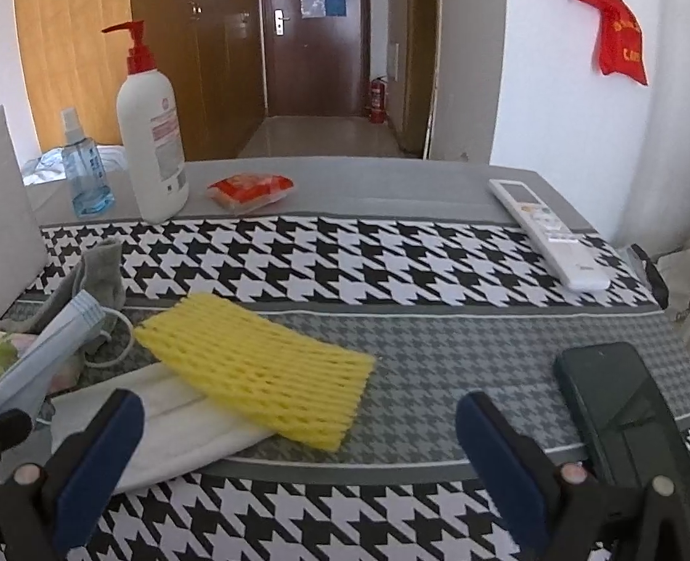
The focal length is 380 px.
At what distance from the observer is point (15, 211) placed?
0.224 m

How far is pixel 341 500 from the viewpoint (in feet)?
0.483

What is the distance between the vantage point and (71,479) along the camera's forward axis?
5.6cm

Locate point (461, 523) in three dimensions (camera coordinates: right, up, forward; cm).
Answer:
(5.6, -10.7, 13.8)

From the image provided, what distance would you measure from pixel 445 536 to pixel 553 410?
3.87 inches

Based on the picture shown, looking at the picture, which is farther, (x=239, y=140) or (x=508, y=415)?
(x=239, y=140)

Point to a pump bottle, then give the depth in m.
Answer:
(151, 143), 0.287 m

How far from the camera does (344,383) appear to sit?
6.99 inches

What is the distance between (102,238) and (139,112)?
0.129 m

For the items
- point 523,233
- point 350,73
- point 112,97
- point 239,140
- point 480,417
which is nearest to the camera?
point 480,417

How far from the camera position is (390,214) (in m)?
0.351

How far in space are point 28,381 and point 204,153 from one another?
2.006m

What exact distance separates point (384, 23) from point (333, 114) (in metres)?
1.097

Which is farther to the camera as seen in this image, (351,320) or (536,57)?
(536,57)

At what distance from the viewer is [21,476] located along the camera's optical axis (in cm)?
5.0

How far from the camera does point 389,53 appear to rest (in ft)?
9.921

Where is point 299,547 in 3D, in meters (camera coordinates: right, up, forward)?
(-0.016, -0.111, 0.128)

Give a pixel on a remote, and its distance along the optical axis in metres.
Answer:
(545, 229), 0.309 metres

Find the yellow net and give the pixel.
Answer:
(262, 371)

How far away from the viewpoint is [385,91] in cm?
324.7

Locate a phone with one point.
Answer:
(625, 414)
